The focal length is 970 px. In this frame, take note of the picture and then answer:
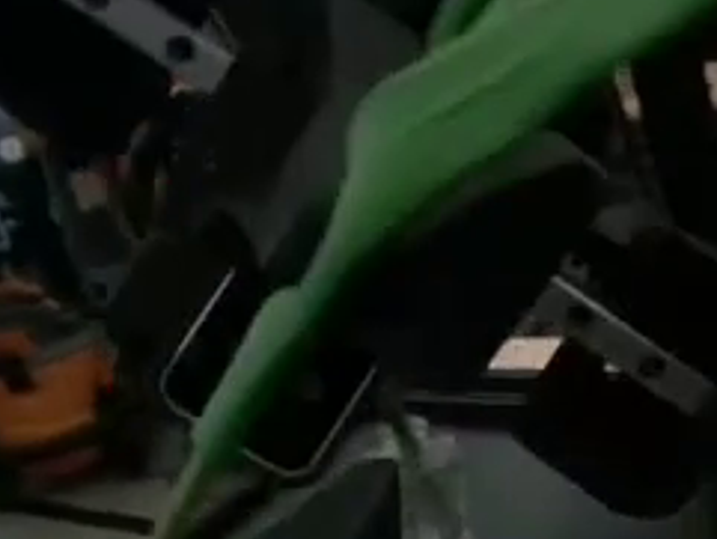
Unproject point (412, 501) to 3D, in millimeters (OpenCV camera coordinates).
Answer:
(38, 159, 654)

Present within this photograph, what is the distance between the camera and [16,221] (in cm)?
441.6

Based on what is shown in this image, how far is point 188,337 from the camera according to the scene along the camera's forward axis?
0.703 ft

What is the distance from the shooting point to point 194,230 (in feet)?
0.68

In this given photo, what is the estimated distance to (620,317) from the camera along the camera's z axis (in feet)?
0.69

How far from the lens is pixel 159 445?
330.2 cm

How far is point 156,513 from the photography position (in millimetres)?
2859

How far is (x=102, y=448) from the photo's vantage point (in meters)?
3.17

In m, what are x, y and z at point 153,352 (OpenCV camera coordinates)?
(-0.044, 0.018, 0.216)

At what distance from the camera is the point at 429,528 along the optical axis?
0.66 meters

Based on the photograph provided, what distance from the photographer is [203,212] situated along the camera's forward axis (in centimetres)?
20.6

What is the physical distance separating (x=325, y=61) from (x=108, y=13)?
50 mm

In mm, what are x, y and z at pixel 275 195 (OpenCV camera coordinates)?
(-15, -14, 191)

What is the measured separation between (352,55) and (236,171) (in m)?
0.03

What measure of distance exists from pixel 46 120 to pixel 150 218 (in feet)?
0.10

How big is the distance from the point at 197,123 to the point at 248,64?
0.02 m

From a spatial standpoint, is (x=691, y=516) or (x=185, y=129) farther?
(x=691, y=516)

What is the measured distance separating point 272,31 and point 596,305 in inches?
3.50

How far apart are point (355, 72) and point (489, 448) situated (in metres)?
0.68
